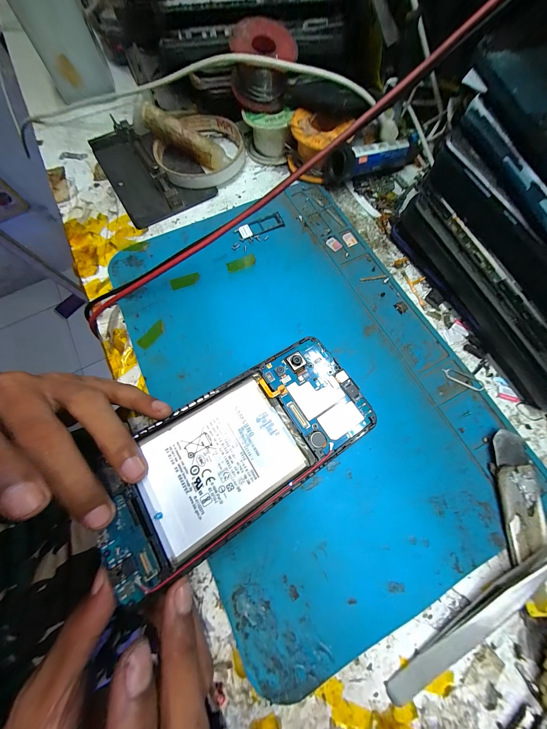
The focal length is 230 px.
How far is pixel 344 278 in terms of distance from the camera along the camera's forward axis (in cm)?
18.4

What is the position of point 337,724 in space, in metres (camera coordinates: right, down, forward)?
(0.030, 0.170, 0.111)

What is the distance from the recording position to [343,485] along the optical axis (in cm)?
14.1

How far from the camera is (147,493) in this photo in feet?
0.386

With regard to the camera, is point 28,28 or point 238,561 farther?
point 28,28

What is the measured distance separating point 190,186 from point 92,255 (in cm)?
10.3

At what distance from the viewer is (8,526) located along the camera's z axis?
0.784ft

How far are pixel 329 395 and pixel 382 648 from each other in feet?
0.425

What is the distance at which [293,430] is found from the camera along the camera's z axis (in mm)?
138

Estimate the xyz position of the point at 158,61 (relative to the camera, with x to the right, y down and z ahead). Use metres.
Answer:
(-0.110, -0.289, 0.223)

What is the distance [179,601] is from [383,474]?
0.121m

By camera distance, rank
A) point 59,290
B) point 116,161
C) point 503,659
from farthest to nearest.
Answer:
point 59,290
point 116,161
point 503,659

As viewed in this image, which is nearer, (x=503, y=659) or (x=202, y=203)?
(x=503, y=659)

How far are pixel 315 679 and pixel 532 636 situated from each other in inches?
4.46

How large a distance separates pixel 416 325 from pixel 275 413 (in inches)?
4.82

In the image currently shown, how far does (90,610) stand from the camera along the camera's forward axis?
0.105 metres

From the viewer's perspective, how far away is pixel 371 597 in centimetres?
12.4

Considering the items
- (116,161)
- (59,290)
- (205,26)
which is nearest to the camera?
(205,26)

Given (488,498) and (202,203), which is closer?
(488,498)

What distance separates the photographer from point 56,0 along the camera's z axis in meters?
0.208

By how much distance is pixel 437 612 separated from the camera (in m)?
0.123

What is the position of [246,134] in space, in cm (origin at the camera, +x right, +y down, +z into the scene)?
(-2.6, -22.7, 23.1)

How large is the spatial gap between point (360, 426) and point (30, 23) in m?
0.447
